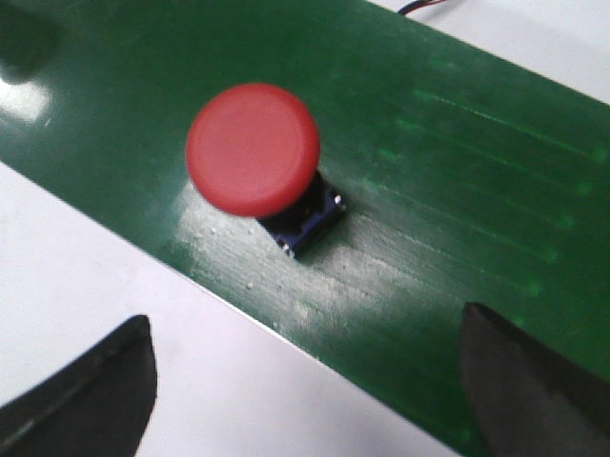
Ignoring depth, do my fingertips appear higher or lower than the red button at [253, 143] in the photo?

In the photo, the fingertips appear lower than the red button at [253, 143].

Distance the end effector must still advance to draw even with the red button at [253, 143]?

That'd be 0.025 m.

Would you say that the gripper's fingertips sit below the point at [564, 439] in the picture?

No.

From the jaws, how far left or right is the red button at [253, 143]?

For the red button at [253, 143]: 0.016 m to the left.

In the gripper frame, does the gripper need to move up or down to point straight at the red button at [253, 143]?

To aim directly at the red button at [253, 143], the end effector must shift, in its own frame, up.

